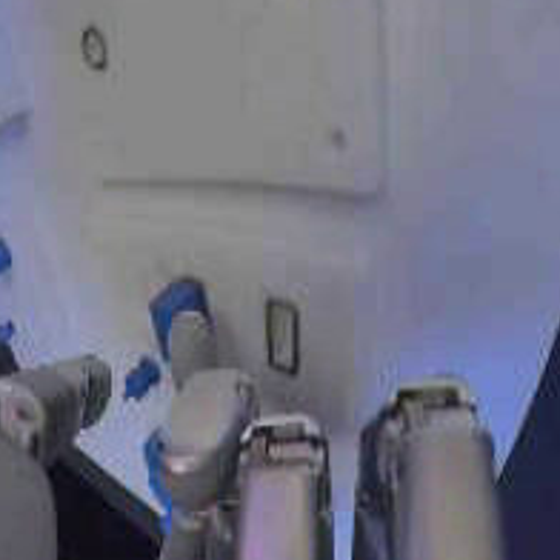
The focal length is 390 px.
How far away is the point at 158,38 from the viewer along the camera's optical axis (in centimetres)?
10.7

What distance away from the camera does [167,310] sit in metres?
0.131

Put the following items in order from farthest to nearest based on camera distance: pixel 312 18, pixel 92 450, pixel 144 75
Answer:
pixel 92 450, pixel 144 75, pixel 312 18

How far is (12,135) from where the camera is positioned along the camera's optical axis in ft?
0.551

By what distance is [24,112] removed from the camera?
15.5 centimetres

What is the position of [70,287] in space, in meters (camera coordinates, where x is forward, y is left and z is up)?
(0.195, 0.114, 0.001)

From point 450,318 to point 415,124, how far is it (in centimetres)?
4.2

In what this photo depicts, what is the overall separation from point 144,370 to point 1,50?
14.4 centimetres

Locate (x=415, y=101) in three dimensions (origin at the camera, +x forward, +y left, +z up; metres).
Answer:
(0.093, -0.034, 0.034)

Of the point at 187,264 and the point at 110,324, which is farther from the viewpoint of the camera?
the point at 110,324

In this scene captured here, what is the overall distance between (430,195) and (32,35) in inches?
5.81

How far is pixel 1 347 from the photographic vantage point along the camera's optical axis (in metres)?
0.356

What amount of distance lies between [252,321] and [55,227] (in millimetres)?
119

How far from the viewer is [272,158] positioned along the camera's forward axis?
0.108 metres

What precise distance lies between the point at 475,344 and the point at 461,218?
28mm

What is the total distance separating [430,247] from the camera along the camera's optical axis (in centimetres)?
10.5

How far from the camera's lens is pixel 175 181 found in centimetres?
13.4

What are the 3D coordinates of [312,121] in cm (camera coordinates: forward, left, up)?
(9.9, -0.9, 3.2)

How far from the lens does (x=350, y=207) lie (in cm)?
11.1

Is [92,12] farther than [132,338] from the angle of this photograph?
No

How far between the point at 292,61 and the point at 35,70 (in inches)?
4.58

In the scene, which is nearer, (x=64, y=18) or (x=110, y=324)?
(x=64, y=18)

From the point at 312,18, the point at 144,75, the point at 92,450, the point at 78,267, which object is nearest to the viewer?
the point at 312,18
